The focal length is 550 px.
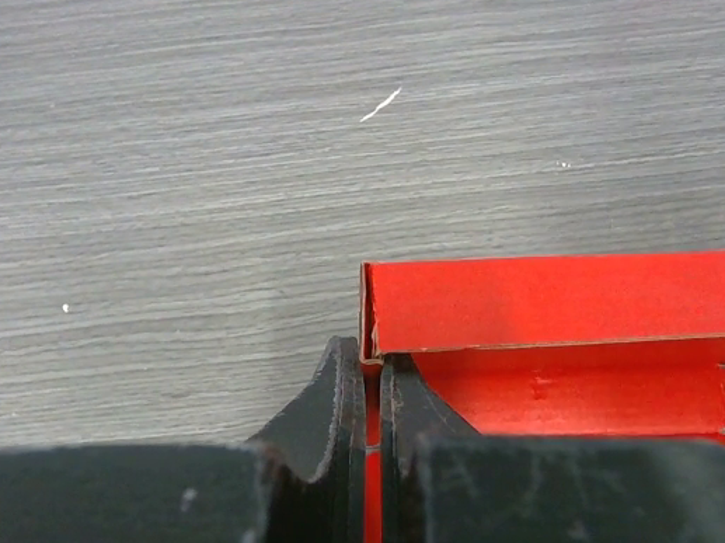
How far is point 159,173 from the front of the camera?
24.4 centimetres

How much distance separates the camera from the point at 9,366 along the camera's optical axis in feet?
0.699

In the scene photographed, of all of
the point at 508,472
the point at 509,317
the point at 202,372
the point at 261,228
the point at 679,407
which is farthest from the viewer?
the point at 261,228

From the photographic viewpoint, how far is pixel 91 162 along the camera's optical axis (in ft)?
0.819

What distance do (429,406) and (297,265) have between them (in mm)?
133

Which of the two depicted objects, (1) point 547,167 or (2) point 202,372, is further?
(1) point 547,167

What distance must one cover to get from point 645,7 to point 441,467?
0.296 m

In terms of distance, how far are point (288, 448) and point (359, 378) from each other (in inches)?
1.63

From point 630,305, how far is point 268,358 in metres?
0.132

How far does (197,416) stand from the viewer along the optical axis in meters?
0.199

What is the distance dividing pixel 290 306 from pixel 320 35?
13.9 cm

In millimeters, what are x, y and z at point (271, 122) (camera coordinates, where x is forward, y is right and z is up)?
(251, -41, 66)

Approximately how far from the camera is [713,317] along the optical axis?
114mm

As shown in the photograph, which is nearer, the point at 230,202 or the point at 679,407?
the point at 679,407

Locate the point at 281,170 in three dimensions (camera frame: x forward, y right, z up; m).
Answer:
(0.240, -0.035, 0.043)

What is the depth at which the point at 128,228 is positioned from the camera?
0.234 m

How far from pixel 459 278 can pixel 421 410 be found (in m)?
0.036

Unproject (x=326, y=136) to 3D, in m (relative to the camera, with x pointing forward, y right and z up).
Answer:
(0.245, -0.016, 0.059)

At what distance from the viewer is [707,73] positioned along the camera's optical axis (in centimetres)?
24.3

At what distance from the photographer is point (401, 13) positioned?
27.2 centimetres

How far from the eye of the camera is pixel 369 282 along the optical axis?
0.399ft

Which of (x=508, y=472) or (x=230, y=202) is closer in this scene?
(x=508, y=472)

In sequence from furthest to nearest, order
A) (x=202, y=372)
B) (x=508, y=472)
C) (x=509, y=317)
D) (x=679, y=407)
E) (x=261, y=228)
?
1. (x=261, y=228)
2. (x=202, y=372)
3. (x=679, y=407)
4. (x=509, y=317)
5. (x=508, y=472)
